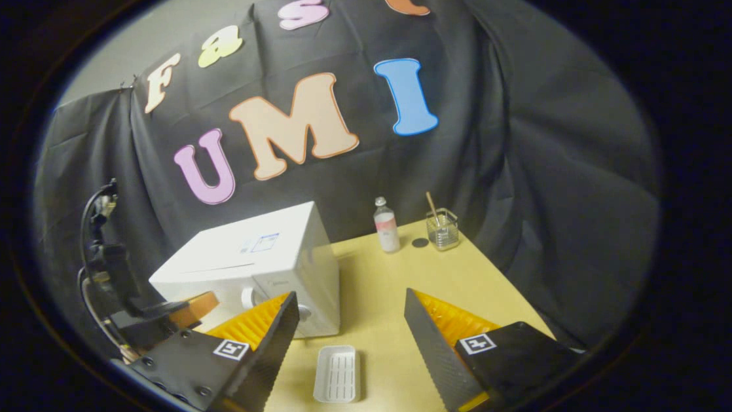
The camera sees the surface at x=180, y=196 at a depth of 25.1in.
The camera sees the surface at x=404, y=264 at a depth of 22.3in.
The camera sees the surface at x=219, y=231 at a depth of 18.7in.
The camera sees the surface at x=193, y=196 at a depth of 25.4in.
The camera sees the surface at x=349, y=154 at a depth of 24.8in.
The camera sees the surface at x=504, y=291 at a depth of 14.3in.
